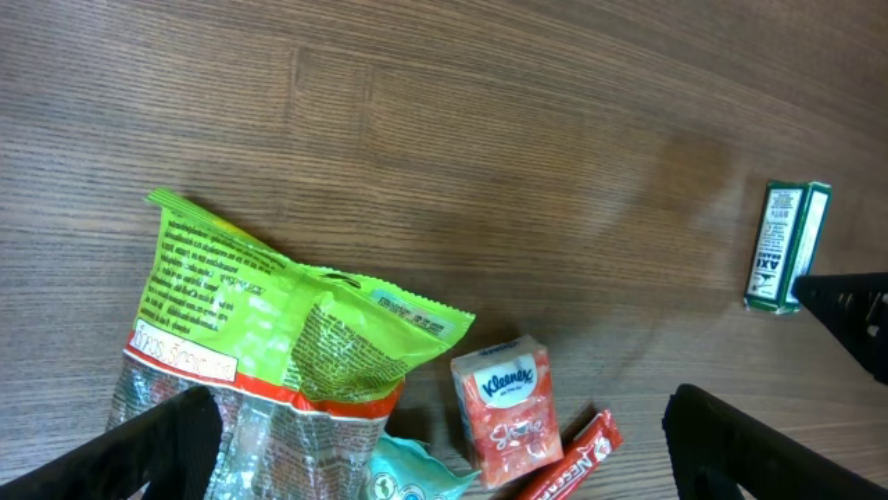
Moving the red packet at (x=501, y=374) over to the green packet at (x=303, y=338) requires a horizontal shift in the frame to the left.
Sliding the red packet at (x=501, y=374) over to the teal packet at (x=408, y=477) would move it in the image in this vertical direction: down.
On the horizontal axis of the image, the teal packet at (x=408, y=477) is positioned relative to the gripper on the left.
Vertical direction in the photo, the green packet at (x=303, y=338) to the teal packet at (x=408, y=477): down.
